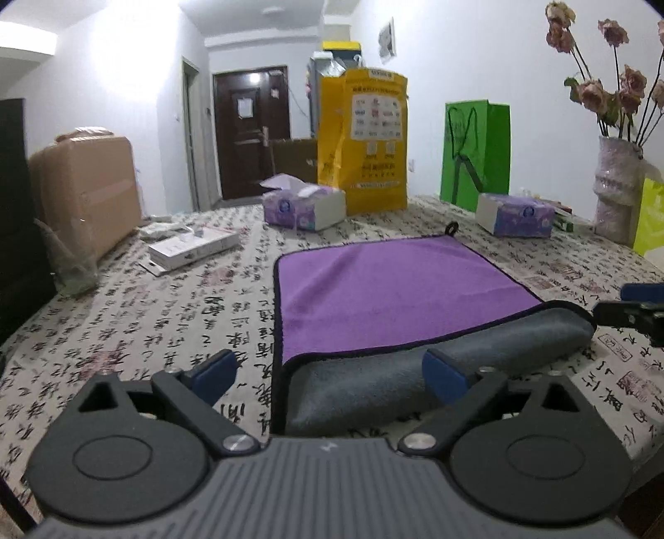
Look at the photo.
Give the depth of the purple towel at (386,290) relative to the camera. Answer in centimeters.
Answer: Approximately 33.1 centimeters
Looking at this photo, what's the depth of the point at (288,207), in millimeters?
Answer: Approximately 550 millimeters
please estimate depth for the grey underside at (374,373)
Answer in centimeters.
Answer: Approximately 19.7 centimeters
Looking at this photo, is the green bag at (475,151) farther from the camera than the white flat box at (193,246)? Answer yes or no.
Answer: Yes
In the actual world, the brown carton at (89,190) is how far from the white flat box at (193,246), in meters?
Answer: Approximately 0.239 meters
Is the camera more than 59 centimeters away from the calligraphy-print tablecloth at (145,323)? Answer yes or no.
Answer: No
